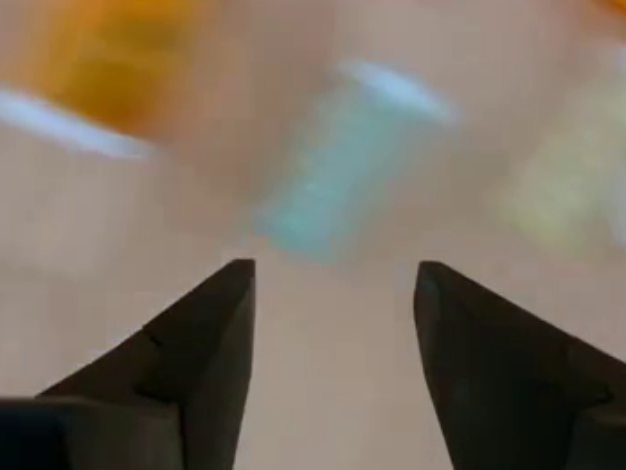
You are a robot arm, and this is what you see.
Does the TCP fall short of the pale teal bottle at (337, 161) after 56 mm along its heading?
yes

